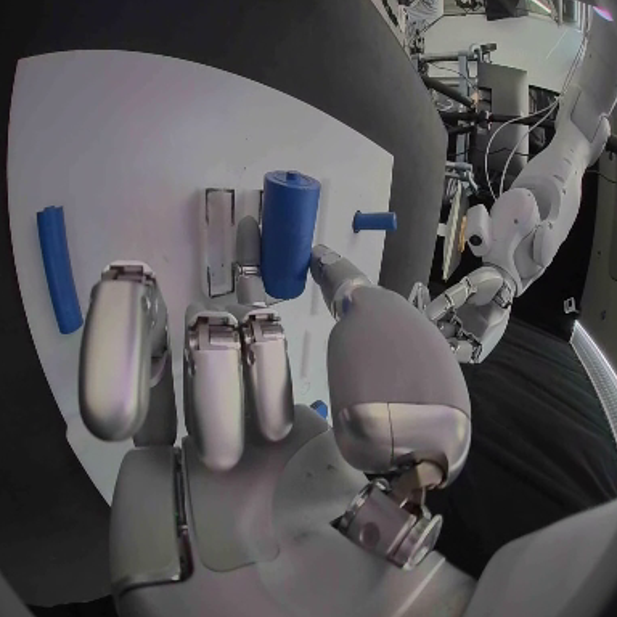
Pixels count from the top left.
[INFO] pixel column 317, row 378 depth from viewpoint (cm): 27
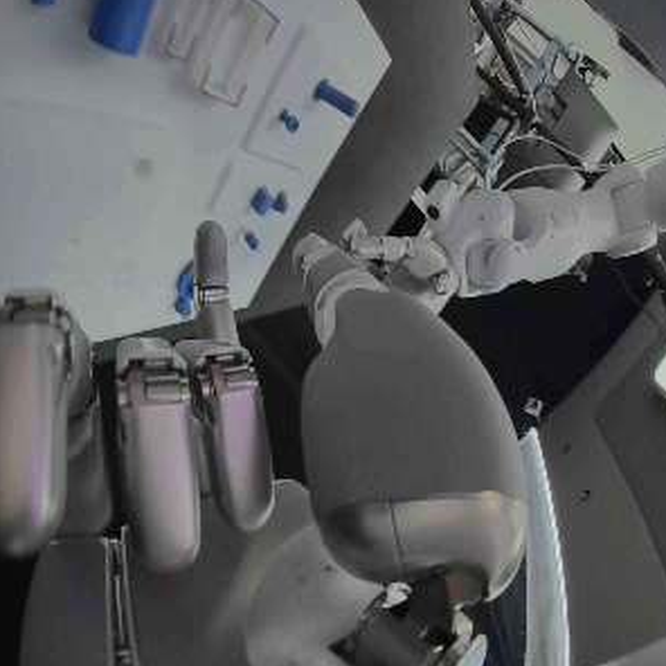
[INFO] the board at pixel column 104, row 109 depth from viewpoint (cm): 14
